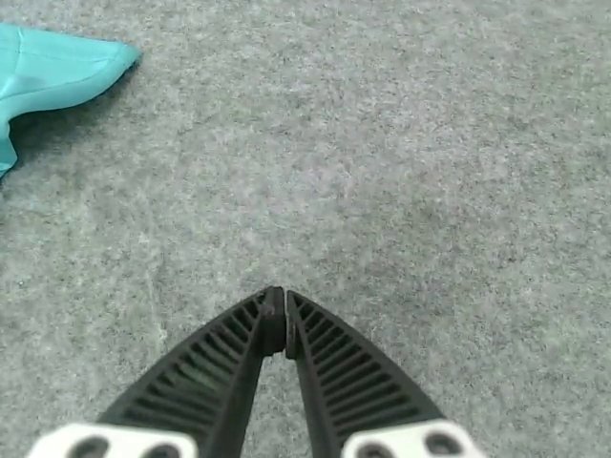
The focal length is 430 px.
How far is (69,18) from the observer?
0.268m

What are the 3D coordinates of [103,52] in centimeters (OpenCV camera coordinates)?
(-12.2, -10.2, 25.0)

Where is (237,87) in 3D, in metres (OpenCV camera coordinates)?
(-0.046, -0.085, 0.258)

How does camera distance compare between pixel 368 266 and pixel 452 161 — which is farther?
pixel 452 161

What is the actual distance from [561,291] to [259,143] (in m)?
0.179

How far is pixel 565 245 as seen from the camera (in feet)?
0.764

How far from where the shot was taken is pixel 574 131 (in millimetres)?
266

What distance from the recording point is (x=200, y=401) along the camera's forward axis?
0.085 meters

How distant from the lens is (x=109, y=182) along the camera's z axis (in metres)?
0.225

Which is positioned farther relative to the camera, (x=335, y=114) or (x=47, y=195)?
(x=335, y=114)

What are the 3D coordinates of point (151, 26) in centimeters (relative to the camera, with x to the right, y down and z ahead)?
(-10.2, -12.8, 27.2)

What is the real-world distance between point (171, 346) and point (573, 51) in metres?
0.316

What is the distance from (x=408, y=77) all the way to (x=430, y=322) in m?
0.155

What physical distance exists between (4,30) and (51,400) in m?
0.209

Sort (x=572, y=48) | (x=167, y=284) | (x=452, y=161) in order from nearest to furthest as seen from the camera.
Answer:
(x=167, y=284)
(x=452, y=161)
(x=572, y=48)

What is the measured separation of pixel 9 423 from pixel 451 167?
24.6 centimetres

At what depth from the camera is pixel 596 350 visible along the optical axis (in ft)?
0.691

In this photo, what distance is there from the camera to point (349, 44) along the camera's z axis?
0.281 m

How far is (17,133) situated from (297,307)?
203 mm

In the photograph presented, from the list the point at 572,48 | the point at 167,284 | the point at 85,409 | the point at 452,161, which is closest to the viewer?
the point at 85,409

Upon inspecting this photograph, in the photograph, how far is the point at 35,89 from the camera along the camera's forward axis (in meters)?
0.226

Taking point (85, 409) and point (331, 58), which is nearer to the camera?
point (85, 409)

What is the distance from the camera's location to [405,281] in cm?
21.7
